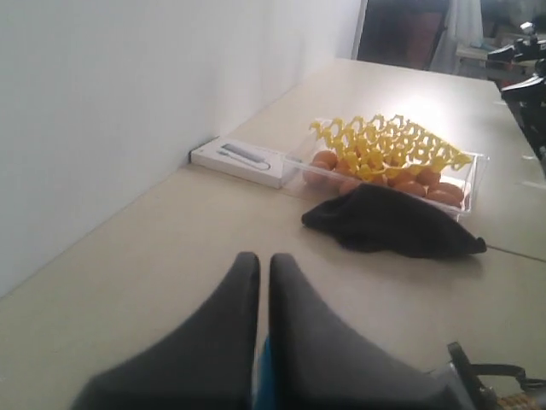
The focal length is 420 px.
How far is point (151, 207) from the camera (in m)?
0.662
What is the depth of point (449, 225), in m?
0.642
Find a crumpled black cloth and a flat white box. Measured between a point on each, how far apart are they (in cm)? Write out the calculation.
Crumpled black cloth: at (388, 224), depth ≈ 65.8 cm
Flat white box: at (240, 159), depth ≈ 79.8 cm
Difference across the image ≈ 26.7 cm
Depth difference = 79.8 - 65.8 = 14.0 cm
Total distance = sqrt(difference across the image^2 + depth difference^2) = sqrt(26.7^2 + 14.0^2) = 30.1 cm
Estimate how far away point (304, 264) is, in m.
0.567
